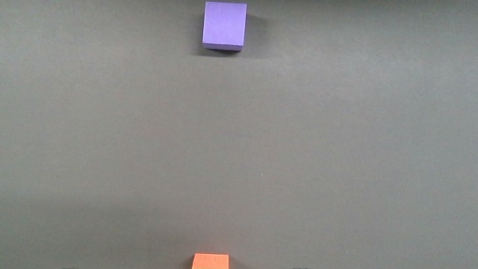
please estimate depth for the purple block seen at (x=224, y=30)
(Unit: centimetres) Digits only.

53.1

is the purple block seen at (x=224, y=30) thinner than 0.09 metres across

Yes.

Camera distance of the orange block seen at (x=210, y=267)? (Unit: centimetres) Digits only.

59.0

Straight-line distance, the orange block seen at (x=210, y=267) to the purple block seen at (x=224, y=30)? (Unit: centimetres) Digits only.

37.1

